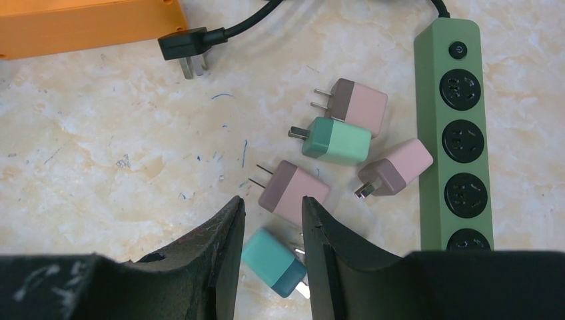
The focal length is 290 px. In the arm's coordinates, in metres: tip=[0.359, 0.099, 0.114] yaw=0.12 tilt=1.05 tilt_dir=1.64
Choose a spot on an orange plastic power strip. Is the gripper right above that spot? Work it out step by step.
Orange plastic power strip: at (48, 27)
Going straight down, the gripper lands at: (267, 205)
Offset right in the picture ≈ -0.166 m
Offset up in the picture ≈ 0.128 m
Picture right, in the arm's axes = (cos(yaw), sin(yaw)) = (cos(0.12), sin(0.12)) = (0.993, 0.120)
Picture up, in the arm's axes = (-sin(yaw), cos(yaw)) = (-0.120, 0.993)
Move = offset right * picture right + offset up * picture up = -0.166 * (0.993, 0.120) + 0.128 * (-0.120, 0.993) = (-0.180, 0.107) m
New position = tip + move = (0.359, 0.099) + (-0.180, 0.107) = (0.179, 0.206) m
Length of the move = sqrt((-0.180)^2 + 0.107^2) = 0.209 m
Lined up (within 0.02 m)? 0.209 >= 0.02, so no
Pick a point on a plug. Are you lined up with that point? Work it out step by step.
Plug: at (336, 140)
Going straight down, the gripper lands at: (267, 205)
Offset right in the picture ≈ 0.049 m
Offset up in the picture ≈ 0.048 m
Picture right, in the arm's axes = (cos(yaw), sin(yaw)) = (cos(0.12), sin(0.12)) = (0.993, 0.120)
Picture up, in the arm's axes = (-sin(yaw), cos(yaw)) = (-0.120, 0.993)
Move = offset right * picture right + offset up * picture up = 0.049 * (0.993, 0.120) + 0.048 * (-0.120, 0.993) = (0.043, 0.054) m
New position = tip + move = (0.359, 0.099) + (0.043, 0.054) = (0.402, 0.153) m
Length of the move = sqrt(0.043^2 + 0.054^2) = 0.069 m
Lined up (within 0.02 m)? 0.069 >= 0.02, so no
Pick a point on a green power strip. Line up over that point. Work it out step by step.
Green power strip: at (456, 213)
Going straight down, the gripper lands at: (267, 205)
Offset right in the picture ≈ 0.150 m
Offset up in the picture ≈ -0.005 m
Picture right, in the arm's axes = (cos(yaw), sin(yaw)) = (cos(0.12), sin(0.12)) = (0.993, 0.120)
Picture up, in the arm's axes = (-sin(yaw), cos(yaw)) = (-0.120, 0.993)
Move = offset right * picture right + offset up * picture up = 0.150 * (0.993, 0.120) + (-0.005) * (-0.120, 0.993) = (0.150, 0.013) m
New position = tip + move = (0.359, 0.099) + (0.150, 0.013) = (0.509, 0.112) m
Length of the move = sqrt(0.150^2 + 0.013^2) = 0.151 m
Already lined up (within 0.02 m)? 0.151 >= 0.02, so no
